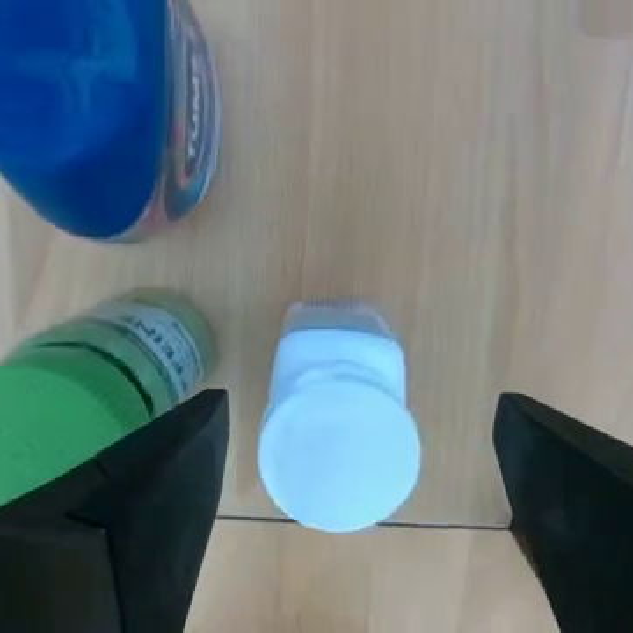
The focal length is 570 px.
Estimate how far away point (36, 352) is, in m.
0.127
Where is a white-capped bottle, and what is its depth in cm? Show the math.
Position in the image: (340, 440)
Edges: (264, 417), (412, 417)
Size in the image = 412 − 264 = 148 px
True size ≈ 3.5 cm
Depth = focal length × true size ÷ size in the image = 570 × 3.5 ÷ 148 = 13.5 cm
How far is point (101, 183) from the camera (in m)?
0.124
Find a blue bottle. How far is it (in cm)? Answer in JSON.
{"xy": [87, 87], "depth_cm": 11.3}
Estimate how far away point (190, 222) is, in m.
0.211
